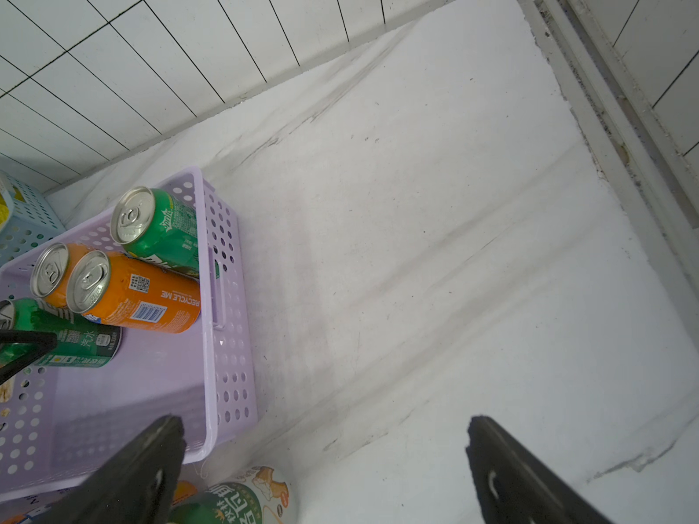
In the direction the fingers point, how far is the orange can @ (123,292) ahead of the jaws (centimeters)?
Around 16.3cm to go.
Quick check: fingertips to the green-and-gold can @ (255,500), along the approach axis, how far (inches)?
2.4in more.
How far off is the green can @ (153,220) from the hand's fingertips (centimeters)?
That's about 24.5cm.
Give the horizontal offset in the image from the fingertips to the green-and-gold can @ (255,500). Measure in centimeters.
5.4cm to the left, roughly.
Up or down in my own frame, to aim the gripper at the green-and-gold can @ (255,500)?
You'd move down.
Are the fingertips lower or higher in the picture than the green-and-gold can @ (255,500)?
The fingertips are higher in the picture.
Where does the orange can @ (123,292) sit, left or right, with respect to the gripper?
Left, that's it.
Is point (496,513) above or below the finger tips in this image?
Point (496,513) appears below the finger tips in the image.
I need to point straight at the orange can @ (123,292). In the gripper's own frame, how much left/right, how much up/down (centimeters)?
It's 18.3cm to the left and 5.2cm down in the gripper's frame.
